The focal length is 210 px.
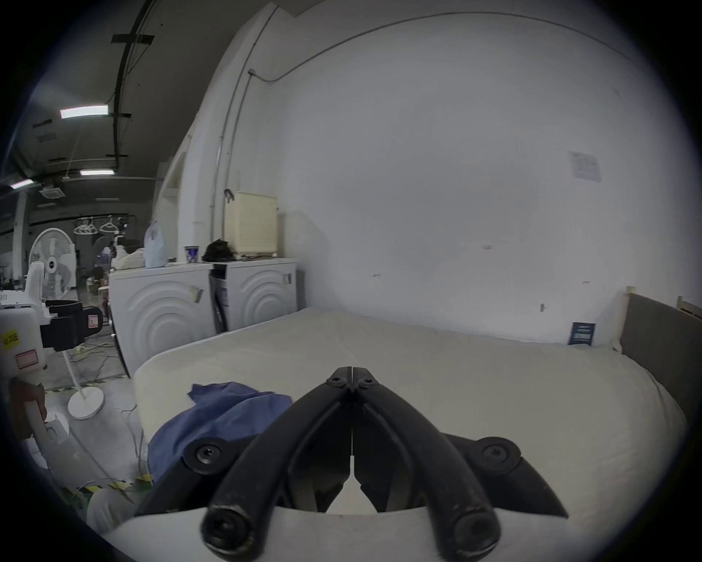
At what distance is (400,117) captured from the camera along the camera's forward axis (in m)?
1.058

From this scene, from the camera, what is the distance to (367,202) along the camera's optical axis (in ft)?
4.177

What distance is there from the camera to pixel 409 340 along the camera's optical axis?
2.935 ft

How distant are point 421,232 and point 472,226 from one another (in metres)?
0.287

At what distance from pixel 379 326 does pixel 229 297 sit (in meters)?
0.859

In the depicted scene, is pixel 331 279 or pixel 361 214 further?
pixel 331 279

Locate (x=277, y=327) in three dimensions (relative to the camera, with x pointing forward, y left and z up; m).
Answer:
(1.002, 0.376, -0.236)

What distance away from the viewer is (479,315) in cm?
96.8

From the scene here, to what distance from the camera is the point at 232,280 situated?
1.069 metres

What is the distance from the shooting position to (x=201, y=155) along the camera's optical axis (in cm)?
142.5

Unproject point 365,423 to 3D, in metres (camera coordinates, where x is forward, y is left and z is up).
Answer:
(0.080, -0.007, -0.065)

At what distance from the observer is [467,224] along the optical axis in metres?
0.964

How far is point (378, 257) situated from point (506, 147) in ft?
3.389

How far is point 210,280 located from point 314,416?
1171mm

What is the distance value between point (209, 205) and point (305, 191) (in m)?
1.002

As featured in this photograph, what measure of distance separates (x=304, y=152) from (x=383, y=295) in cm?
134.7

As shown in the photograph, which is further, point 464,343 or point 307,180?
point 307,180

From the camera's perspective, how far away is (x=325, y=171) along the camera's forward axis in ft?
4.680

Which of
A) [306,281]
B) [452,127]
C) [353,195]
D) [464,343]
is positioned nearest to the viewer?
[464,343]

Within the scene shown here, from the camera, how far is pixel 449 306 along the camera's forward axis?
1.059 metres

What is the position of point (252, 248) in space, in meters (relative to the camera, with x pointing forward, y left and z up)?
(1.434, 0.735, 0.248)

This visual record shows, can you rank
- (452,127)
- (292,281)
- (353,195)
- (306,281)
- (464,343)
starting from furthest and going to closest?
1. (306,281)
2. (292,281)
3. (353,195)
4. (452,127)
5. (464,343)

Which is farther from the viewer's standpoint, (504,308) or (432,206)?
(432,206)
